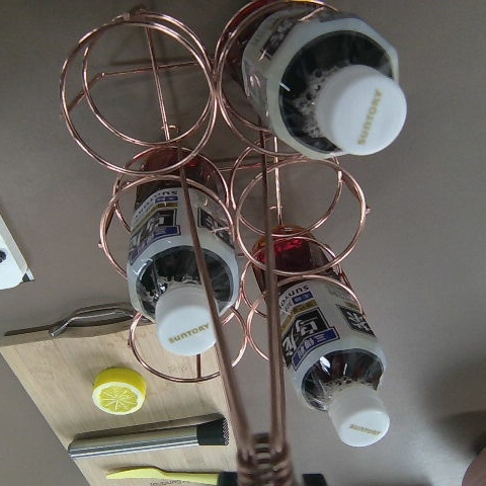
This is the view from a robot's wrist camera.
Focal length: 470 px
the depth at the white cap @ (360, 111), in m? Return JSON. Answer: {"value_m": 0.203}
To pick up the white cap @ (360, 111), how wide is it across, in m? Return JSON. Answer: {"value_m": 0.039}
